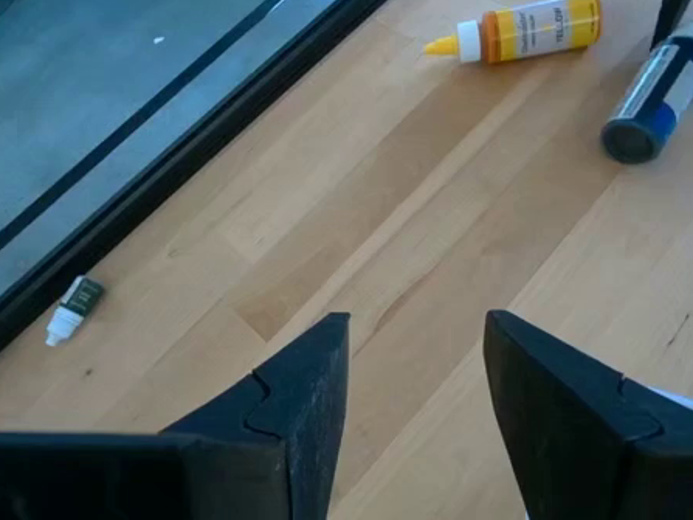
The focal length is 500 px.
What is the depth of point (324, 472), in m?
0.080
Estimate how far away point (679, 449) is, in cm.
5.3
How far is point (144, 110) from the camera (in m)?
1.823
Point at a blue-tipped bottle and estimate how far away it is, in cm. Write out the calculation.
Pixel: (667, 83)
Endpoints: (639, 71), (689, 103)
Size in pixels = √((689 − 639)² + (103 − 71)²) = 59 px
True size ≈ 3.4 cm
Distance = focal length × true size ÷ size in pixels = 500 × 3.4 ÷ 59 = 28.8 cm
